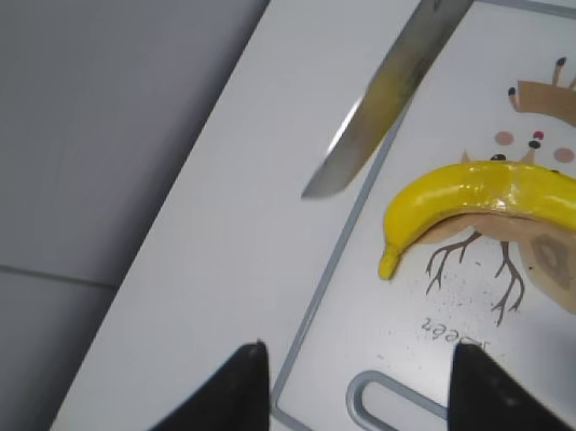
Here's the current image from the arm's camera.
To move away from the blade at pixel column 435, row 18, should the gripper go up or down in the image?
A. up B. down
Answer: B.
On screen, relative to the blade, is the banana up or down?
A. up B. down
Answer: B.
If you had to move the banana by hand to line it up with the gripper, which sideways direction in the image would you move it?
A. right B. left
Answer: B.
